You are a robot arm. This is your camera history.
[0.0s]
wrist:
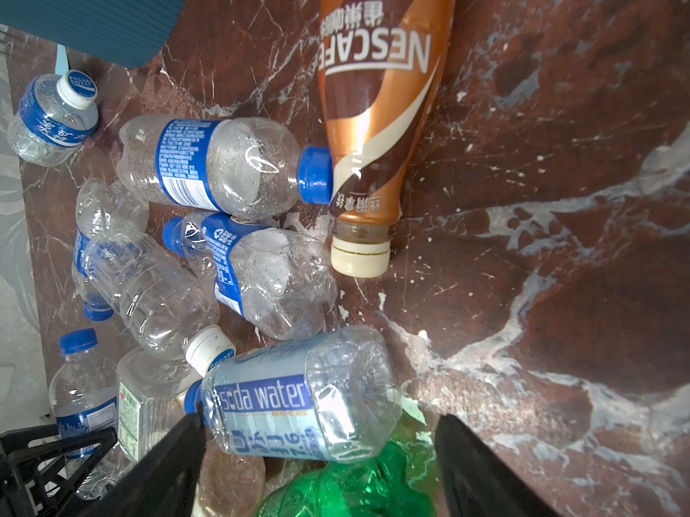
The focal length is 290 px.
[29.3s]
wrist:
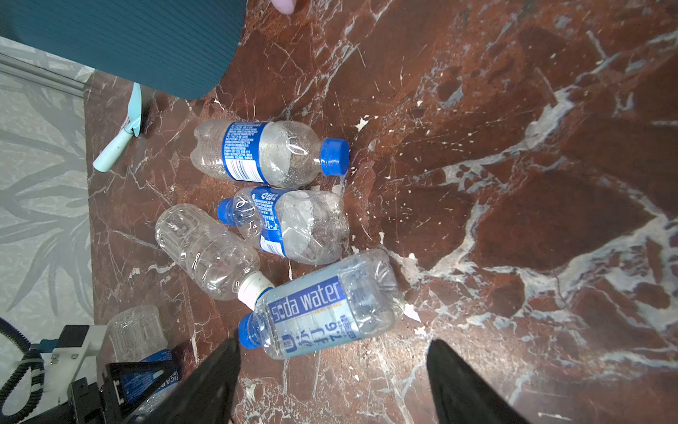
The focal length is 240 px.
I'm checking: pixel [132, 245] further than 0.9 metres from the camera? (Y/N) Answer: N
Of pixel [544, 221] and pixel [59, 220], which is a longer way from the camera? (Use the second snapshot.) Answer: Pixel [59, 220]
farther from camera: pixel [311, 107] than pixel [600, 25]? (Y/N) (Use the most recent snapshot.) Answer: Y
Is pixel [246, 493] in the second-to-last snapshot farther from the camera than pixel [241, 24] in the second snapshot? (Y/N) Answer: N
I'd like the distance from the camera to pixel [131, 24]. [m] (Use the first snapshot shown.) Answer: 0.24 metres
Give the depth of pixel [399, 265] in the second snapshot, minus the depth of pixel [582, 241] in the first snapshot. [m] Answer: 0.07 metres
